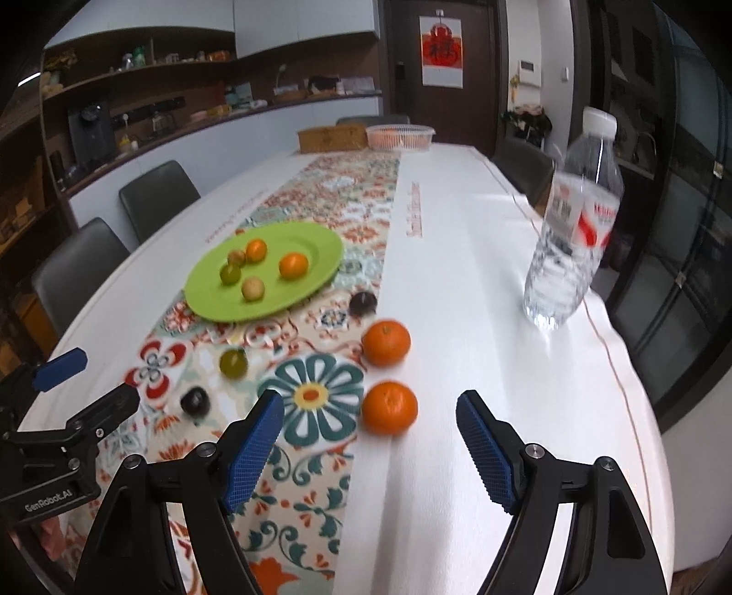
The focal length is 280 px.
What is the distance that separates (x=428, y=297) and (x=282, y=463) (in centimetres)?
21.7

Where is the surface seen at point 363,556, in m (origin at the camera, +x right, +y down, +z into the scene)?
(-0.004, 0.152, 0.129)

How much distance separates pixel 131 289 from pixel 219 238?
0.644 ft

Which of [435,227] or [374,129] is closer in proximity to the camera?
[435,227]

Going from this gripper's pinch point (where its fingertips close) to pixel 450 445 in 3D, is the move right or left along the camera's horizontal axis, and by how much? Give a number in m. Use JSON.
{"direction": "right", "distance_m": 0.058}

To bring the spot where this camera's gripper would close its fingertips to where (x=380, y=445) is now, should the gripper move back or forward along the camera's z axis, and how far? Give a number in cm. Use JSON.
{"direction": "forward", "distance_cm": 5.9}

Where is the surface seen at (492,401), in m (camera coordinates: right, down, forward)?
(0.100, 0.070, 0.207)

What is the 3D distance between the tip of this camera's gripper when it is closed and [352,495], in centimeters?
9.2

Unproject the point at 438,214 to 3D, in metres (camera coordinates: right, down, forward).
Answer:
(0.117, -0.173, 0.457)

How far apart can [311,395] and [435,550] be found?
6.02 inches

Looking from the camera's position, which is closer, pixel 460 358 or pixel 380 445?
pixel 380 445

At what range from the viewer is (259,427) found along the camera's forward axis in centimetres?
8.5

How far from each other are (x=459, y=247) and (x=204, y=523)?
39.7cm

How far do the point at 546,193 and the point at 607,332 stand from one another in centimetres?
42.2

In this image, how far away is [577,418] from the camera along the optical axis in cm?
18.3

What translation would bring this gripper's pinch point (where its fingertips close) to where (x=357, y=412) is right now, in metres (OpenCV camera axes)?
(-0.011, 0.039, 0.080)

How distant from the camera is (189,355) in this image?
256mm

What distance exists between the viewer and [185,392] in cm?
22.2

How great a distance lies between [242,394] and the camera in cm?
22.2

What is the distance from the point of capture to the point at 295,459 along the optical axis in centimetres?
18.1

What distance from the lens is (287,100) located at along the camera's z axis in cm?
156.7

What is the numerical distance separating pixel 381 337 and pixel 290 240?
248 mm

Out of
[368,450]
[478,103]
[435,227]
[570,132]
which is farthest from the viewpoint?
[478,103]

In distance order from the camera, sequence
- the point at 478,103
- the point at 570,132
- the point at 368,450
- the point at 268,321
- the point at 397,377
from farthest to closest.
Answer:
the point at 478,103 > the point at 570,132 > the point at 268,321 > the point at 397,377 > the point at 368,450

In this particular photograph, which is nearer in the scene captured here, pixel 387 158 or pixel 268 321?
pixel 268 321

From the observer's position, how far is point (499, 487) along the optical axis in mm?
65

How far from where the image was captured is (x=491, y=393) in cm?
21.3
